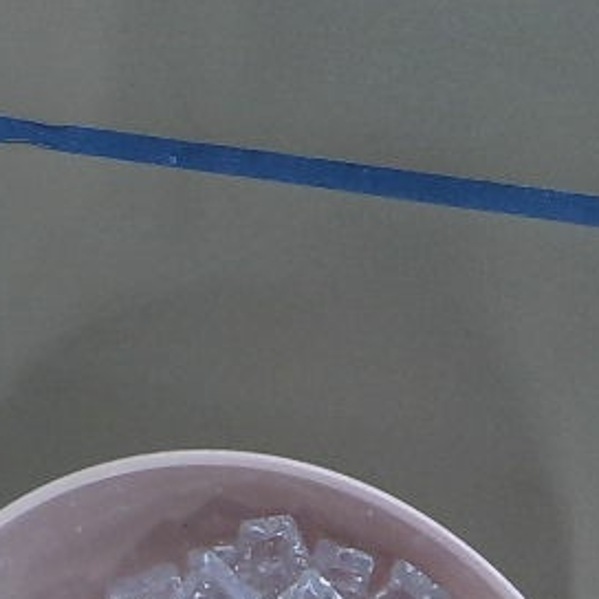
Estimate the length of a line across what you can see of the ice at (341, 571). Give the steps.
Actual size ≈ 1.8 cm
Endpoints: (313, 562), (369, 581)
Size in the image = √((369 - 313)² + (581 - 562)²) = 59 px
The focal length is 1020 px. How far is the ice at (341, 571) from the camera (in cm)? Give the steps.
Depth = focal length × actual size / size in the image = 1020 × 1.8 / 59 = 31.1 cm
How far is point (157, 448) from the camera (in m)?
0.352
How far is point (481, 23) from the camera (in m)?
0.350
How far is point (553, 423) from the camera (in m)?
0.333
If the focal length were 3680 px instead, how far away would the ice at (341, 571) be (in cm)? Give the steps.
Depth = focal length × actual size / size in the image = 3680 × 1.8 / 59 = 112.3 cm
